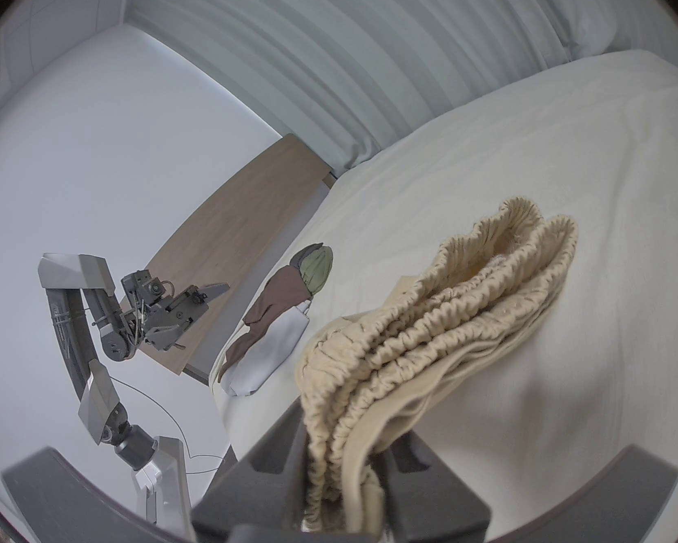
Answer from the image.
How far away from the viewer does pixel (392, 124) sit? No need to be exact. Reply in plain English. The distance from the camera to pixel (392, 124) is 105 centimetres.
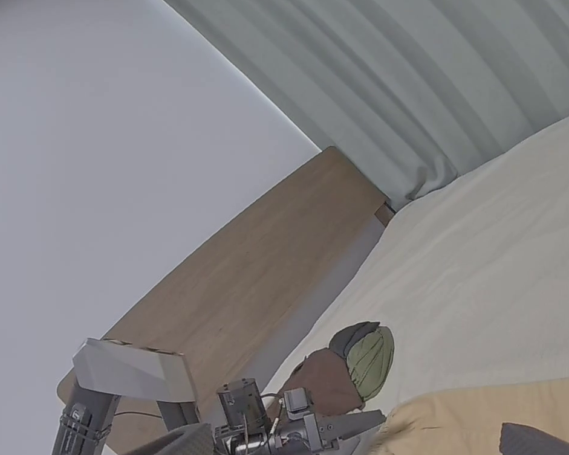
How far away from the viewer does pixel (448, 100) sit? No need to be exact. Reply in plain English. The distance from the camera to pixel (448, 100) is 107 centimetres.
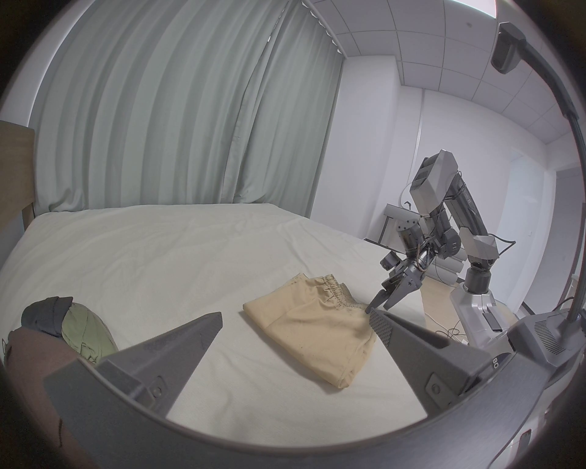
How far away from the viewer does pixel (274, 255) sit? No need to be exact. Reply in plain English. The distance from the camera to pixel (274, 255) is 59 centimetres.
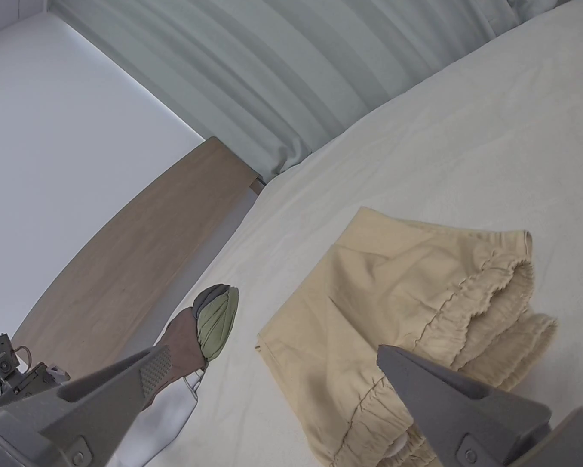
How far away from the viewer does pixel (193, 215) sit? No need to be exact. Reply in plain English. The distance from the camera to pixel (193, 215) is 106 centimetres.
